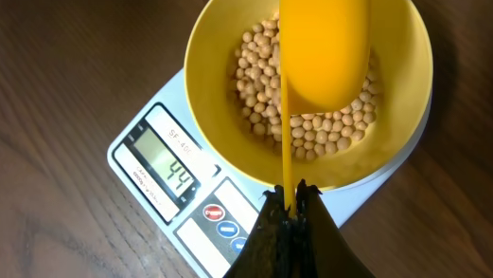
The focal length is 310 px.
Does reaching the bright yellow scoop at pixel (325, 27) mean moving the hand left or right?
Right.

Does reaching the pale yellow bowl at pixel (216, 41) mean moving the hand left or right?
Left.

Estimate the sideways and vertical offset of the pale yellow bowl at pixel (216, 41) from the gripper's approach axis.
0.038 m to the left / 0.033 m up.

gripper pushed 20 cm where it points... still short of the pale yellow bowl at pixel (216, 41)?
No.

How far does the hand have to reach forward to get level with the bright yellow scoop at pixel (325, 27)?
0.033 m.

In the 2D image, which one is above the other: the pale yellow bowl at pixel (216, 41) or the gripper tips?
The pale yellow bowl at pixel (216, 41).

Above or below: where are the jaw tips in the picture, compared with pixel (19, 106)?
Below.

